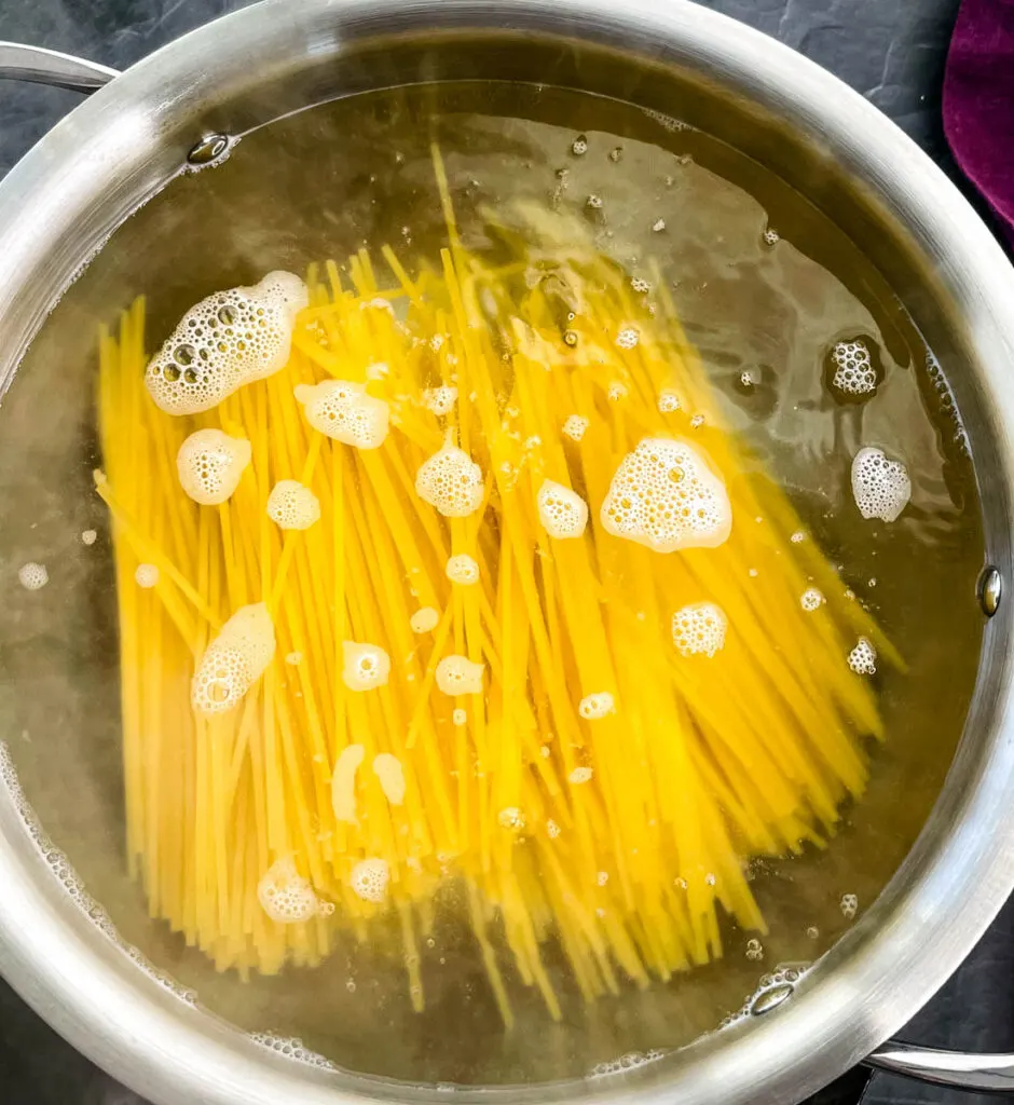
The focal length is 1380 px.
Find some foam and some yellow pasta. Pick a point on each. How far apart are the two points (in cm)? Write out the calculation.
Foam: at (227, 343), depth ≈ 45.9 cm
Yellow pasta: at (547, 625), depth ≈ 46.0 cm
Gap in the image plane ≈ 14.2 cm
Depth gap = 46.0 - 45.9 = 0.1 cm
Total distance = √(gap in the image plane² + depth gap²) = √(14.2² + 0.1²) = 14.2 cm
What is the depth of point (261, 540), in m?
0.459
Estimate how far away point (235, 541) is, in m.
0.460
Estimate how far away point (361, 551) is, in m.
0.461
